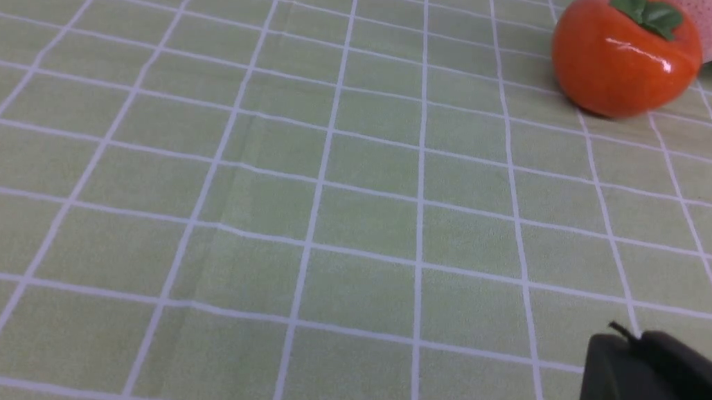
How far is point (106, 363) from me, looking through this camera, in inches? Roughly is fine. That's 8 in.
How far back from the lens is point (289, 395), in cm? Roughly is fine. 20 cm or so.
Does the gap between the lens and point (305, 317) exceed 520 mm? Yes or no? No
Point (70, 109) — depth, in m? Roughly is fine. Approximately 0.28 m.
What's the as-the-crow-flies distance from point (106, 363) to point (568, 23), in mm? ~276 mm
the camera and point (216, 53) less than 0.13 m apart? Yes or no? No
